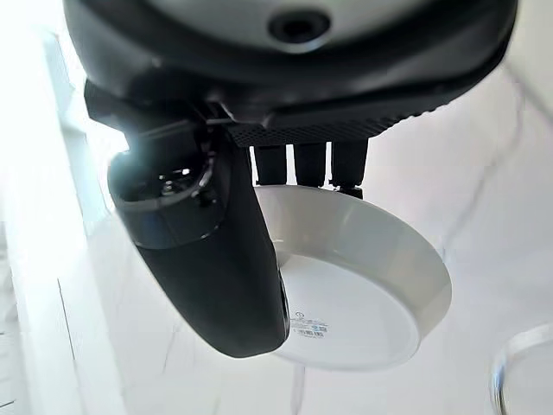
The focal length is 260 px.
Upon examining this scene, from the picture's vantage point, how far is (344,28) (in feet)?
0.139

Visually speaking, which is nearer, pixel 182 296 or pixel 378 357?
pixel 182 296

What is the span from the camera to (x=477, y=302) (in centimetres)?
51.6

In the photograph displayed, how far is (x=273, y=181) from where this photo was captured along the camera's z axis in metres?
0.155

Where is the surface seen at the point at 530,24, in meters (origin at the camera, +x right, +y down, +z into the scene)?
(0.368, -0.275, 0.358)

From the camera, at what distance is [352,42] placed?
0.044m

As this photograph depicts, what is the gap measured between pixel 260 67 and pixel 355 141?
0.100m

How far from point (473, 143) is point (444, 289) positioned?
1.644ft

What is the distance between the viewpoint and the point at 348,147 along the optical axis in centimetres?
13.9

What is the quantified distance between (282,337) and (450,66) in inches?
3.76

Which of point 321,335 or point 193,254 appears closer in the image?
point 193,254

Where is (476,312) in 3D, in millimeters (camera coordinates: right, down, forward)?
(403, 191, 516)

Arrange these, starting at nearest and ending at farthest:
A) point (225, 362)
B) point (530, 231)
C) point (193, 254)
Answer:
point (193, 254) < point (530, 231) < point (225, 362)

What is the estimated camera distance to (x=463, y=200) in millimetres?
532

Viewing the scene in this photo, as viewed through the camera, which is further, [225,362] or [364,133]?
[225,362]

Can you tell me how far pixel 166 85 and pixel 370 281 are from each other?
0.440 ft

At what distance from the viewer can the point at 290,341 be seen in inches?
8.49

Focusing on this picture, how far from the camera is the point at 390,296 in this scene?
14.7cm

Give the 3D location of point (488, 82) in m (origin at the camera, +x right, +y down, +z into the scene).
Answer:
(0.419, -0.262, 0.504)

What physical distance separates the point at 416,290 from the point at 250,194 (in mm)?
130

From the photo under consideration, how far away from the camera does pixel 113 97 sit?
49mm

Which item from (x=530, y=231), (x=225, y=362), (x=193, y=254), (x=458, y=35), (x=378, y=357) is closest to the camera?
(x=458, y=35)

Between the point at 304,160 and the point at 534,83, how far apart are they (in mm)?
564
